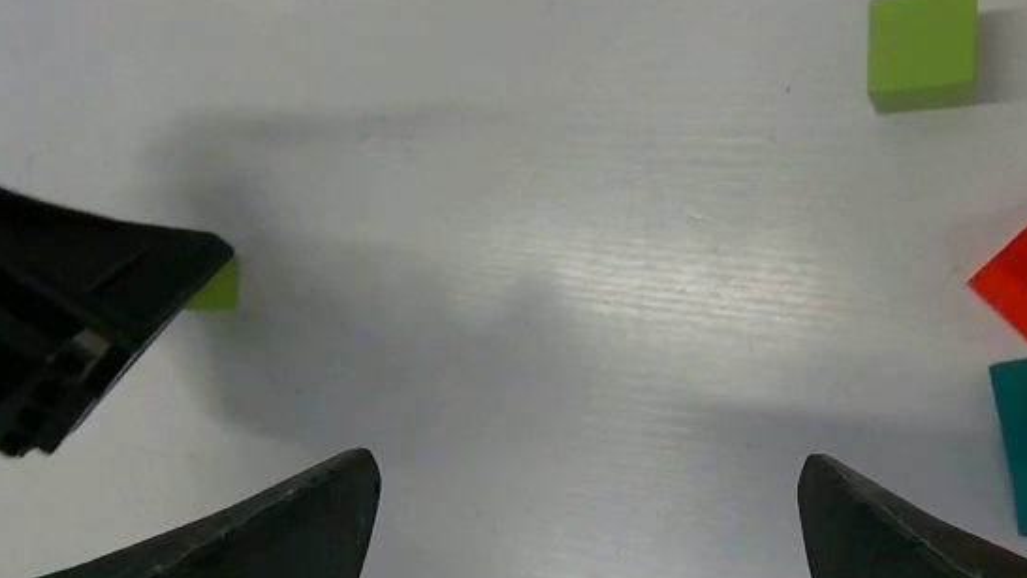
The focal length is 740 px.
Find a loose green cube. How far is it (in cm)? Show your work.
Position in the image: (924, 46)
Opposite edges: (868, 47), (977, 47)
Span in the image = 977 - 868 = 109 px
Physical span ≈ 2.6 cm
Distance from the camera = focal length × physical span / span in the image = 740 × 2.6 / 109 = 17.7 cm
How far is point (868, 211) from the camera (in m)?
0.215
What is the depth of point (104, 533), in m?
0.385
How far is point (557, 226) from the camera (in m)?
0.258
